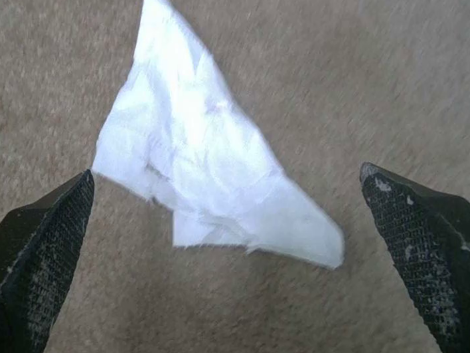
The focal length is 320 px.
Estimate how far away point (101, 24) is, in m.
0.213
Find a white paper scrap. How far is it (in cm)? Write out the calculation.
Pixel: (200, 158)
Opposite edges: (142, 197), (249, 119)
Span in pixels = √((249 − 142)² + (197 − 119)²) = 132 px
Physical span ≈ 6.9 cm
Distance = focal length × physical span / span in pixels = 320 × 6.9 / 132 = 16.7 cm
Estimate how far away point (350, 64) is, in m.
0.218
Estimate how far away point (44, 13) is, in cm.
21.2
